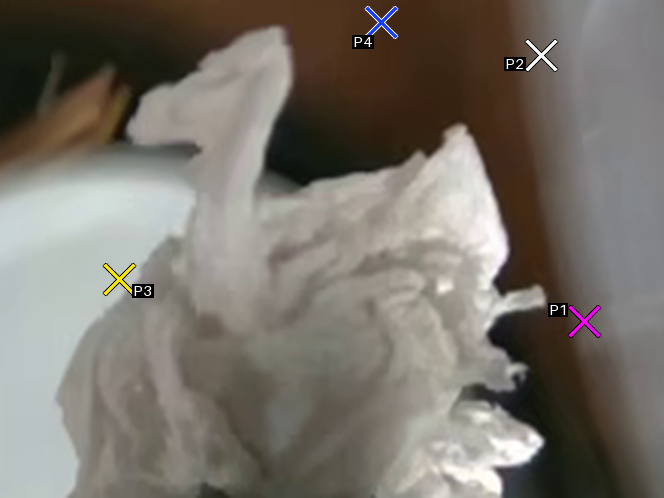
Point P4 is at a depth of 26.1 centimeters.
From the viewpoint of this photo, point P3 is 26.4 centimeters away.
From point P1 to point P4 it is 9.4 centimeters.
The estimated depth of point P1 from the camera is 25.7 centimeters.
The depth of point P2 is 25.7 centimeters.
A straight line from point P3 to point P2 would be 12.7 centimeters long.
